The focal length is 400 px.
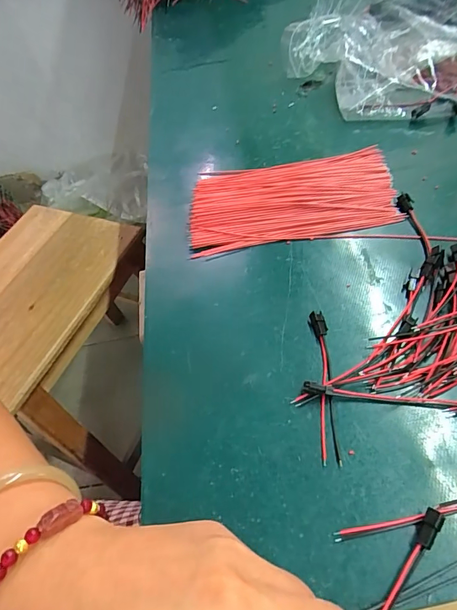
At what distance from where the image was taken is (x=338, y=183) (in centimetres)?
35.5

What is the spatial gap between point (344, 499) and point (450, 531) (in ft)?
0.176

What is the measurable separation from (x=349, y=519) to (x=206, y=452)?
0.087 meters

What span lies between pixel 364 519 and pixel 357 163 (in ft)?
0.956

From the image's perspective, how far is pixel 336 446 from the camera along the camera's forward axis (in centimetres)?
23.8

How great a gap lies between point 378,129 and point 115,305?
0.900 metres

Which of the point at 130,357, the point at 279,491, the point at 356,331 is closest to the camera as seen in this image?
the point at 279,491

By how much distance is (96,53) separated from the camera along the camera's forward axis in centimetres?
93.3

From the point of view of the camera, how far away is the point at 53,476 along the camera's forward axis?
205 mm

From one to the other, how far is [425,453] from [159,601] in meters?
0.166

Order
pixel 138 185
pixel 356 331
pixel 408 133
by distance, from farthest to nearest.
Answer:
pixel 138 185 → pixel 408 133 → pixel 356 331

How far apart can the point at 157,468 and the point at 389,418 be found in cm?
14.4

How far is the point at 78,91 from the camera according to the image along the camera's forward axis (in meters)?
1.082

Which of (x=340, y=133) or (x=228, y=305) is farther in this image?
(x=340, y=133)

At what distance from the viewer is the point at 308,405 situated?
0.254 metres

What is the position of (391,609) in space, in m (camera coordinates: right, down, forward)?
(0.077, 0.144, 0.190)

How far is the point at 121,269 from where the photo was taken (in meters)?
0.718

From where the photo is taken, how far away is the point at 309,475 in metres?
0.231

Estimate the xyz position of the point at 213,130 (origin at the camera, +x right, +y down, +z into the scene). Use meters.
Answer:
(-0.017, -0.197, 0.453)

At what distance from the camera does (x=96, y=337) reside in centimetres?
115.3

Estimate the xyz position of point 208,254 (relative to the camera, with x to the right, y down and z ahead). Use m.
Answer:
(-0.017, -0.042, 0.338)

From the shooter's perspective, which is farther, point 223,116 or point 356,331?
point 223,116

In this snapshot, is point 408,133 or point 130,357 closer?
point 408,133
